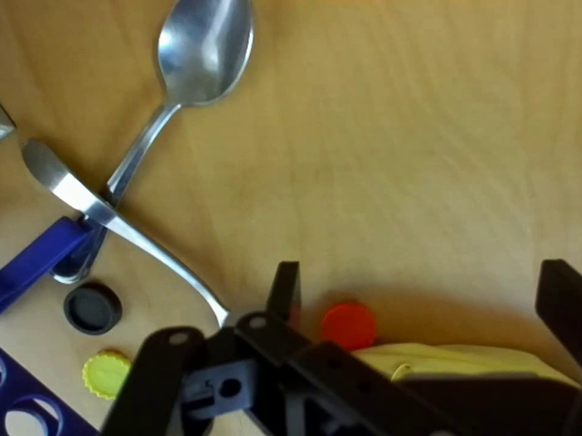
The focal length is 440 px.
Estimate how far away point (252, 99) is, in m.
0.224
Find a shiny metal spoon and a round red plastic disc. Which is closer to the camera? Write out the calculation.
Shiny metal spoon: at (205, 54), depth ≈ 21.1 cm
Round red plastic disc: at (348, 326), depth ≈ 24.9 cm
Depths: 21.1 < 24.9
Answer: shiny metal spoon
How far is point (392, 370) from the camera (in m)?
0.232
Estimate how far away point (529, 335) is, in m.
0.250
